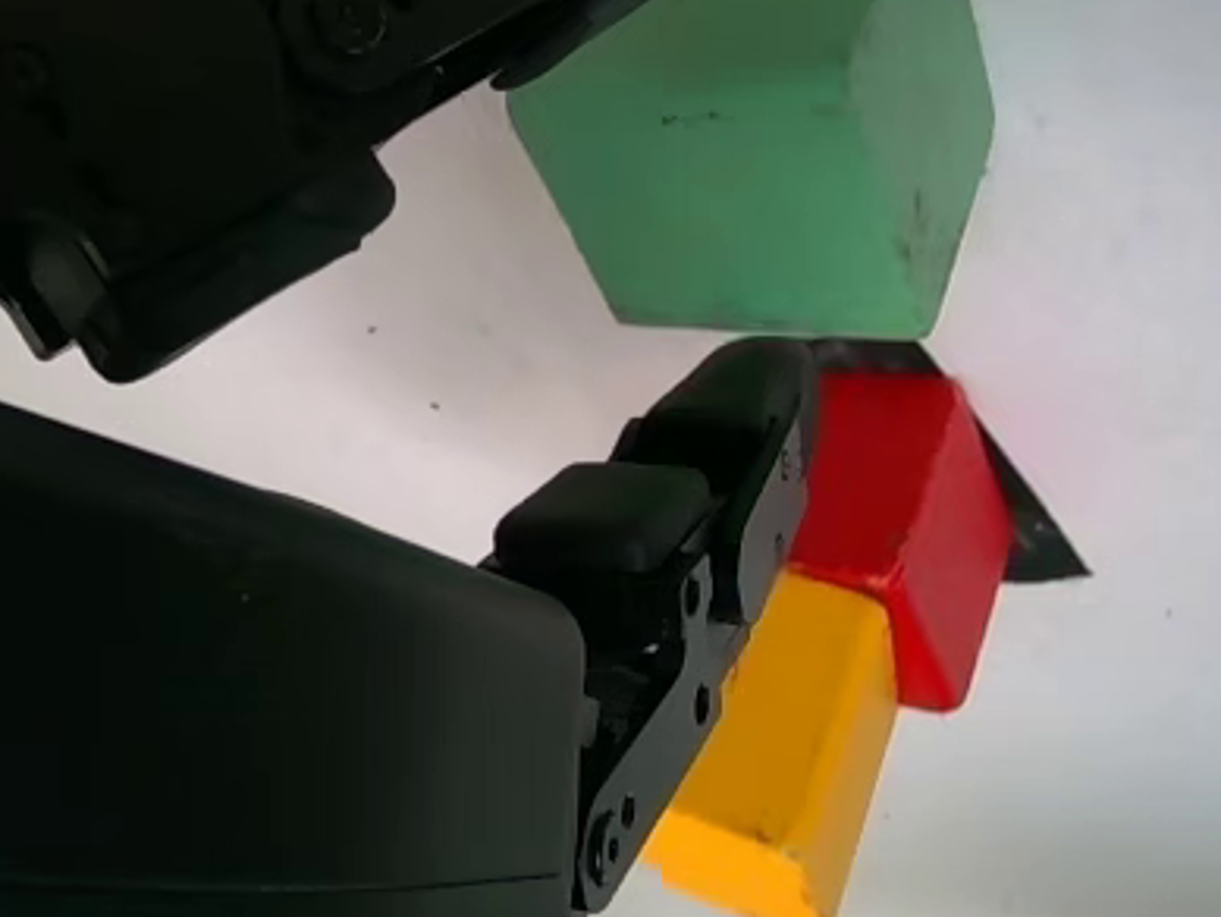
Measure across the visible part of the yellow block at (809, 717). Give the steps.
True size ≈ 5.9 cm
Endpoints: (730, 908), (860, 597)
Size in pixels = √((860 - 730)² + (908 - 597)²) = 337 px
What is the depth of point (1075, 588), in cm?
28.3
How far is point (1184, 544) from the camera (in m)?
0.256
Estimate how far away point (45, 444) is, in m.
0.061
